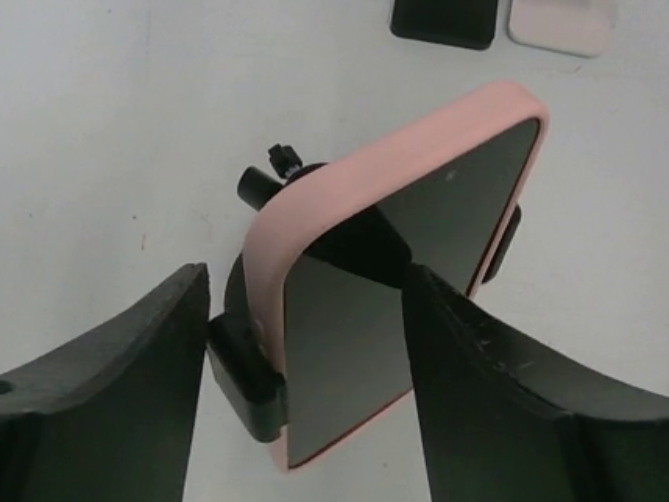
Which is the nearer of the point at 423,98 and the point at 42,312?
the point at 42,312

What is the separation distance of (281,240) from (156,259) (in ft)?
0.84

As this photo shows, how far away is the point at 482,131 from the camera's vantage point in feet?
0.44

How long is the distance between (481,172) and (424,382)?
0.05 meters

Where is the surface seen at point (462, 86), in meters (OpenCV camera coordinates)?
(0.084, -0.109, 0.399)

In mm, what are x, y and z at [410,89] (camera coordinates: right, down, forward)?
(50, -106, 397)

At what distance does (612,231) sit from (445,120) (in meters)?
0.28

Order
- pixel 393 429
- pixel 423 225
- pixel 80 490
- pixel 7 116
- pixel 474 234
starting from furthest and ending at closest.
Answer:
pixel 7 116 > pixel 393 429 > pixel 474 234 > pixel 423 225 > pixel 80 490

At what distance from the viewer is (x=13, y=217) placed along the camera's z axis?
363 millimetres

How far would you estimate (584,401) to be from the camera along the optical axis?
0.238 ft

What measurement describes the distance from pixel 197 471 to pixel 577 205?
0.888 feet

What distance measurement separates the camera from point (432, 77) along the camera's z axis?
40.0 centimetres

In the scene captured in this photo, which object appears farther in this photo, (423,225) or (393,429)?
(393,429)

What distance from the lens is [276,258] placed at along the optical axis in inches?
4.78

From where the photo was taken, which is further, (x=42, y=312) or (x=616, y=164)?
(x=616, y=164)

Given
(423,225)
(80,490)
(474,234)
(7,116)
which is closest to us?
(80,490)

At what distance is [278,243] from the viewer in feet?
0.40

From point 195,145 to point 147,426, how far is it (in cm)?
30.5

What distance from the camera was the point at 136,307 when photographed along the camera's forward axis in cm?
11.4

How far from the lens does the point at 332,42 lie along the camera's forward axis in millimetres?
405

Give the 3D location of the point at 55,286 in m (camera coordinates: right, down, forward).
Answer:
(-0.164, 0.021, 0.353)

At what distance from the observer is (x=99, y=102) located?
38.7cm

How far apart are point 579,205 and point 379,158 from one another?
0.946ft
